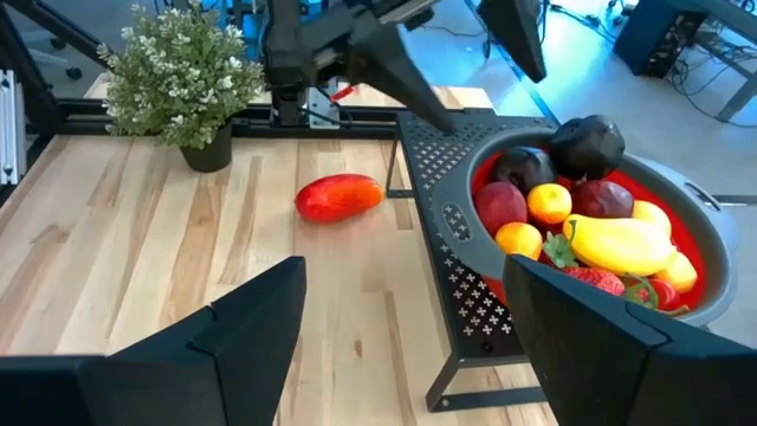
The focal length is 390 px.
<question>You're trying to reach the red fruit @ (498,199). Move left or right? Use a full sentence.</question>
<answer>Relative to the end effector, the red fruit @ (498,199) falls on the right.</answer>
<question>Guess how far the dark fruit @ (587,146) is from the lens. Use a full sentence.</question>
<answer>From the viewpoint of this photo, the dark fruit @ (587,146) is 306 mm away.</answer>
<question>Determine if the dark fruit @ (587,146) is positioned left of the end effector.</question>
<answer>nope</answer>
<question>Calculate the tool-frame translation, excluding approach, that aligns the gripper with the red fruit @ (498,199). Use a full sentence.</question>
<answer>The in-plane displacement from the gripper axis to the red fruit @ (498,199) amounts to 78 mm right and 35 mm down.</answer>
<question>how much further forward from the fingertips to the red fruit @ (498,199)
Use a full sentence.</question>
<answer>Along the gripper's pointing direction, the red fruit @ (498,199) lies ahead of the fingertips by 168 mm.</answer>
